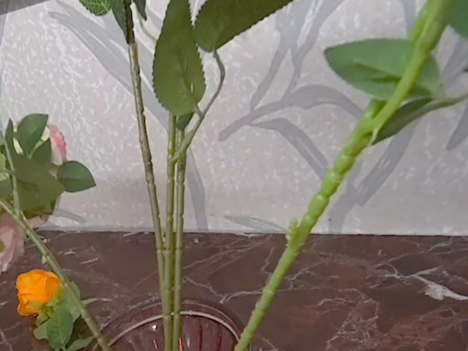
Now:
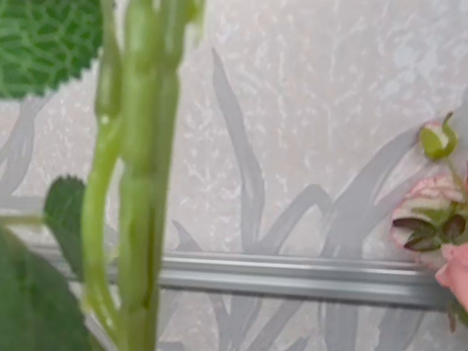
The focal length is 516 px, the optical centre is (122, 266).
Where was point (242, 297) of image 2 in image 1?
out of view
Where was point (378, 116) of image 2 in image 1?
out of view
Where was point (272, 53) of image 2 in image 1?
out of view
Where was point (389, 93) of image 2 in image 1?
out of view
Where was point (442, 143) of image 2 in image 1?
out of view
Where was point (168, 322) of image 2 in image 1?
out of view
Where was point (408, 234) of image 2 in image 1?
out of view
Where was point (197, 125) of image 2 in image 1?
out of view
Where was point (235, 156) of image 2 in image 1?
out of view
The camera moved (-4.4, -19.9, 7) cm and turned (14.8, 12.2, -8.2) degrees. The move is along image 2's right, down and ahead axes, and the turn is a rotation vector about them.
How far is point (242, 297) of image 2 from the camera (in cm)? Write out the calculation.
Same point in image 1: out of view, so can't triangulate
Depth ≈ 57.9 cm
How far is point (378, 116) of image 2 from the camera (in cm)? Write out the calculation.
Same point in image 1: out of view, so can't triangulate
Depth ≈ 47.1 cm
